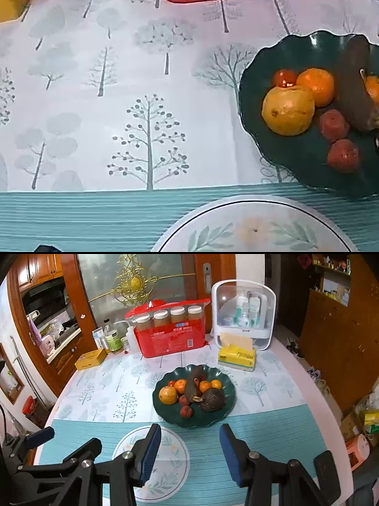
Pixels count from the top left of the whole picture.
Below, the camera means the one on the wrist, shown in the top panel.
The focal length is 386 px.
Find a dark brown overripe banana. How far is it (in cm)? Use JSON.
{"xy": [356, 87], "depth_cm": 36.9}
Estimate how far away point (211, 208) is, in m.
0.357
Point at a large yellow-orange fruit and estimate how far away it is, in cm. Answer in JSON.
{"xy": [288, 110], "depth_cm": 36.9}
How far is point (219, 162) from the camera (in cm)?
38.8
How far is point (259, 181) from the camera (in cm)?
37.4
